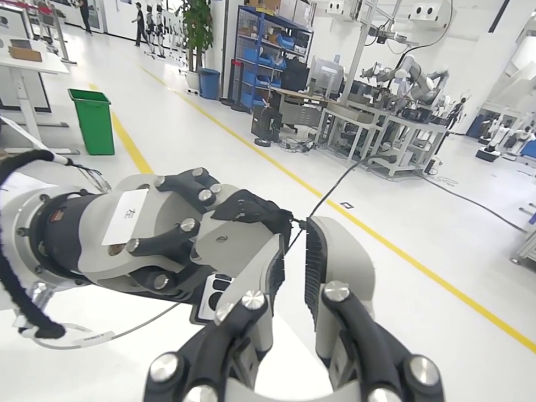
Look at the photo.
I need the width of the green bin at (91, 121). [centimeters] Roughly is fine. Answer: I'd say 26 centimeters.
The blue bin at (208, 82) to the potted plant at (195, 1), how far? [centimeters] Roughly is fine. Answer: Close to 126 centimeters.
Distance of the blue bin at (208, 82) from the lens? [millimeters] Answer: The depth is 4889 millimeters.
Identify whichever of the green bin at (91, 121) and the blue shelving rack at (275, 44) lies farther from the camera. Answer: The blue shelving rack lies farther out.
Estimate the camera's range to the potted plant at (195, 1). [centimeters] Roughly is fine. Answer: About 441 centimeters from the camera.
